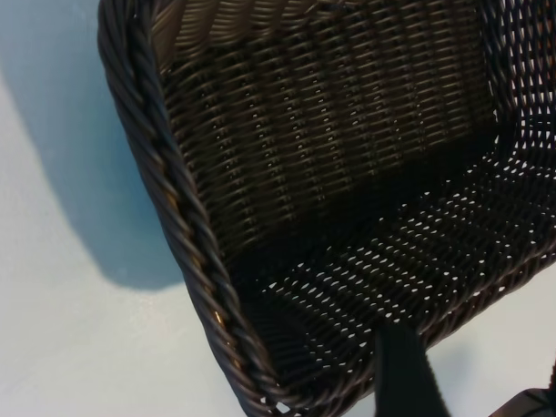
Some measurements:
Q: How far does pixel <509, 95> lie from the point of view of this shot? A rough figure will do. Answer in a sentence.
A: Looking through the camera, pixel <509, 95> is about 365 mm away.
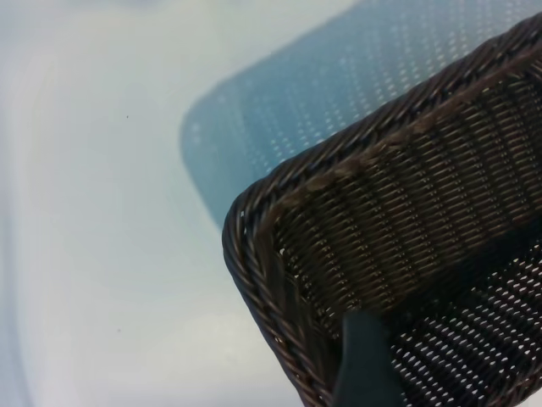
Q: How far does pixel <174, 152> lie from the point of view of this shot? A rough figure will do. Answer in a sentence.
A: Looking through the camera, pixel <174, 152> is about 294 mm away.
